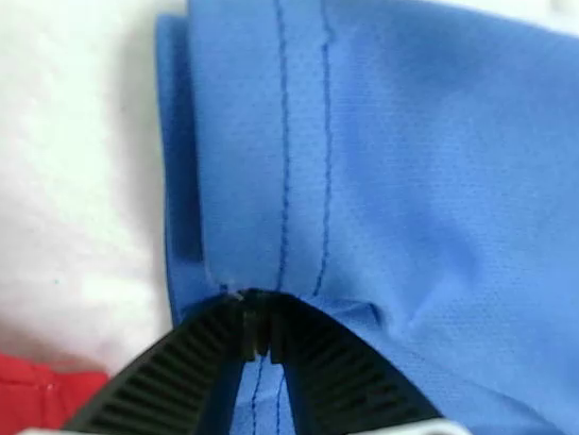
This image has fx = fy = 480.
camera depth of the point at [30, 81] (centimeters): 10.4
camera depth of the point at [103, 252] (centimeters): 12.6
camera depth of the point at [87, 205] (centimeters): 11.9
camera depth of the point at [91, 295] (centimeters): 13.3
camera depth of the point at [97, 200] (centimeters): 11.9
camera depth of the point at [54, 227] (centimeters): 12.2
the point at [134, 148] distance to camera (centimeters): 11.3
the point at [54, 227] / the point at [91, 295] distance (centimeters): 2.2
